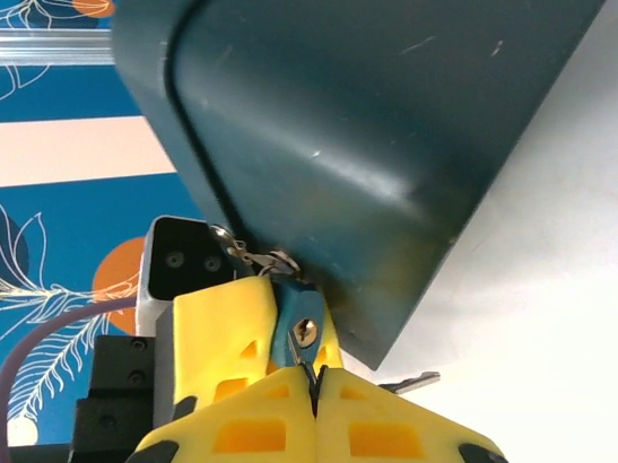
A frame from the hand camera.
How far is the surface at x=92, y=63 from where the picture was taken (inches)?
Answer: The surface at x=92, y=63 sits about 30.5 inches away.
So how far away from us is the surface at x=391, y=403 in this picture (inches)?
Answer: Depth: 3.0 inches.
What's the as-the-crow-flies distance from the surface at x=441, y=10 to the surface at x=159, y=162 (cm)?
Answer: 76.1 centimetres
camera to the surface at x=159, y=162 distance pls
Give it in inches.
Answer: Depth: 30.4 inches.
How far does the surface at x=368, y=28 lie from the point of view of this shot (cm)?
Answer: The camera is 6.8 centimetres from the surface at x=368, y=28.
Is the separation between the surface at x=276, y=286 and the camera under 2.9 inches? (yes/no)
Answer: no
